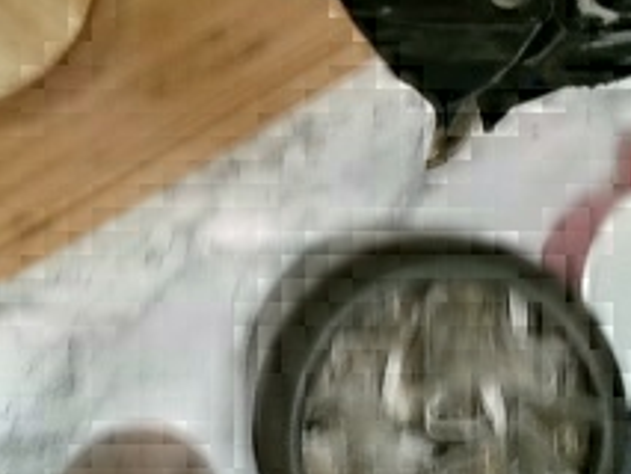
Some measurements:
**quick check: the spot at (7, 365) or the spot at (410, 300) closer to cam?**
The spot at (410, 300)

**In this picture, how far from the camera is the spot at (493, 256)?**
Approx. 38.0 centimeters

**Which has the larger distance to the camera, the spot at (194, 312) or the spot at (546, 434)?**
The spot at (194, 312)

